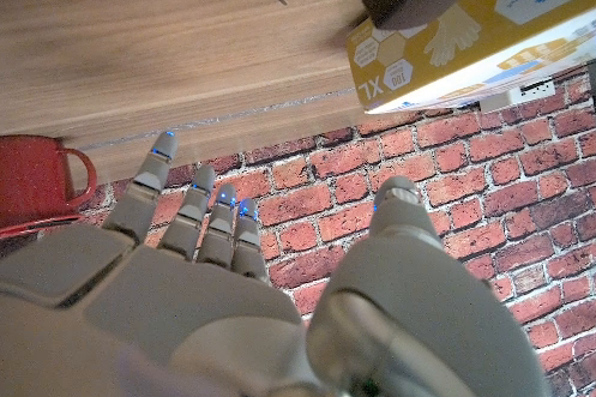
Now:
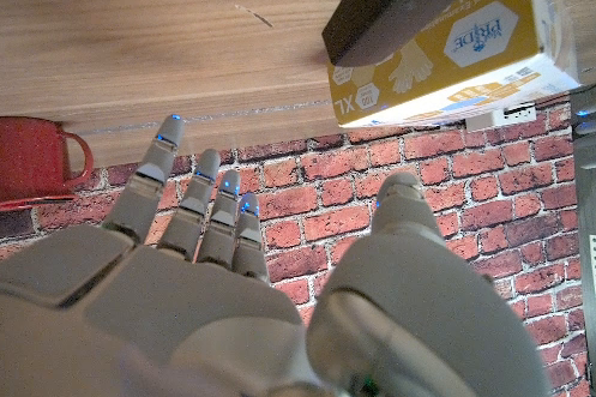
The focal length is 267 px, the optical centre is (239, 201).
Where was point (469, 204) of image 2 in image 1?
[491, 189]
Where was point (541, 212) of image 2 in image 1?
[568, 191]
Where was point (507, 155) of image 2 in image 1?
[526, 134]
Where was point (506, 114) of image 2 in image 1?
[523, 91]
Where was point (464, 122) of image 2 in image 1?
[478, 104]
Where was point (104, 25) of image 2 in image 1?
[98, 17]
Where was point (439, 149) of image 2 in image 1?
[454, 134]
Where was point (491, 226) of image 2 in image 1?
[516, 209]
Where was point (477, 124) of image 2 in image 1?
[493, 104]
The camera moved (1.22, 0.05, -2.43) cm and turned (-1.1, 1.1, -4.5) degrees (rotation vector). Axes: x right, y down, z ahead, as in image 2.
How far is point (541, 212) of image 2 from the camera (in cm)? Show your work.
Same point in image 1: (568, 191)
Lens distortion: small
Without the rotation = (568, 191) rotated by (1.1, -1.1, 4.5) degrees = (555, 211)
Disparity in x = 555 - 541 = 14 px
Pixels from centre = 555 - 239 = 316 px
Depth = (focal length · move right - pixels from centre · move ahead) / disparity = (267 · 1.22 - 316 · (-2.43)) / 14 = (325.74 - (-767.88)) / 14 = 1093.62 / 14 = 78.1 cm
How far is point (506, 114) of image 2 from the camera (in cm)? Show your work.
Same point in image 1: (523, 91)
Lens distortion: small, but non-square pixels can throw off triangulation
Estimated depth ≈ 68.1 cm
